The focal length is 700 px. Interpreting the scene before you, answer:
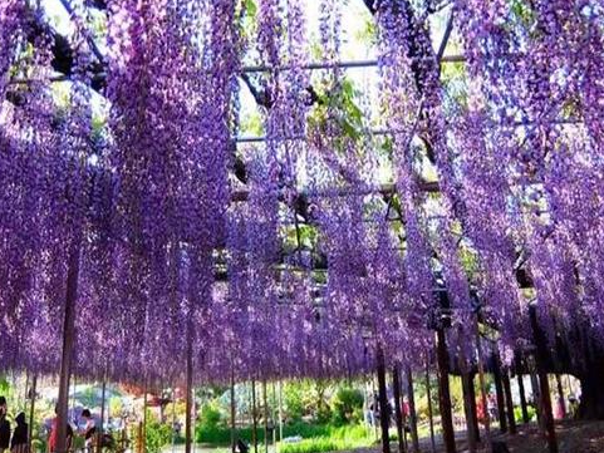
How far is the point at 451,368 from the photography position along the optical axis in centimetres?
1947

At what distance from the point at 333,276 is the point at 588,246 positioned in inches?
132

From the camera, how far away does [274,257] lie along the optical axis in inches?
342

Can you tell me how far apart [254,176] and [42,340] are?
7.07m

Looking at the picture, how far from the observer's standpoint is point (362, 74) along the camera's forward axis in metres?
5.91

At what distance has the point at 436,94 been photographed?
5.67m

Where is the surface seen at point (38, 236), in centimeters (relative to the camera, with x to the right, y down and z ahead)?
(-228, 9, 615)

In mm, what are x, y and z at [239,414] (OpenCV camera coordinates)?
(-2969, 8921, 33313)

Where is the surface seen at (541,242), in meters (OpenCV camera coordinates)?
(3.16, 0.22, 9.16)

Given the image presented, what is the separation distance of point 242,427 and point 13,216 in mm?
26011

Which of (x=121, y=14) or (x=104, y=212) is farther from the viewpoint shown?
(x=104, y=212)

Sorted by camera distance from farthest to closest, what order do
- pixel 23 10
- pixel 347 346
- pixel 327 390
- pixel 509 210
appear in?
pixel 327 390, pixel 347 346, pixel 509 210, pixel 23 10

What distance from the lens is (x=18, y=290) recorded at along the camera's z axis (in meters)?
6.94

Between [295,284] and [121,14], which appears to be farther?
[295,284]

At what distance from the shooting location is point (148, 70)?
13.5 feet

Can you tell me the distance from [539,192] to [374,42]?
287 centimetres

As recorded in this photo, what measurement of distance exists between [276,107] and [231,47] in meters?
1.11

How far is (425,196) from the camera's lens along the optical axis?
8.51 metres

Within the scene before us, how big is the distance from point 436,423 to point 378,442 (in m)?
8.41

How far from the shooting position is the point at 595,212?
260 inches

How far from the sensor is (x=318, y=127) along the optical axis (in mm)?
6577

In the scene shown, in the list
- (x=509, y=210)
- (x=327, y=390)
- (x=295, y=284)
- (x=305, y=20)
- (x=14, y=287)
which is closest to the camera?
(x=305, y=20)

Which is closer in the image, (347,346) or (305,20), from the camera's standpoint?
(305,20)
